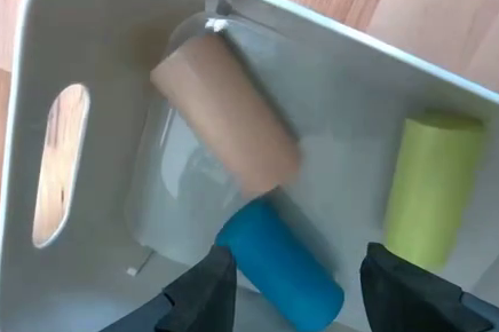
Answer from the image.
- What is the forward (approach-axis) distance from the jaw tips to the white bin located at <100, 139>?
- 3.2 centimetres
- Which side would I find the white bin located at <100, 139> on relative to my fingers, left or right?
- left
